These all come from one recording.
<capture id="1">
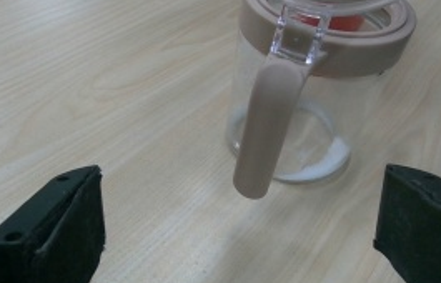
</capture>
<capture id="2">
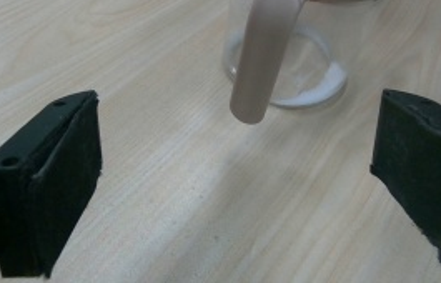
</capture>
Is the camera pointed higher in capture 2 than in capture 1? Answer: No
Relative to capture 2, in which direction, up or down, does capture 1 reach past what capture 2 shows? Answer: Up
